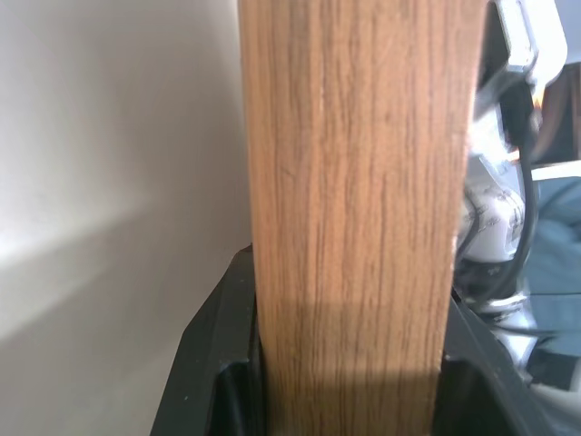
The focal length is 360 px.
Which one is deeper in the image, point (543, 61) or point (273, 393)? point (543, 61)
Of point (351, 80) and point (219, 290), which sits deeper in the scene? point (219, 290)
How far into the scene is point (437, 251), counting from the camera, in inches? 2.0
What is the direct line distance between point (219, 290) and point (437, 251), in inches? 1.6
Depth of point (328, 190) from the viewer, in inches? 1.9
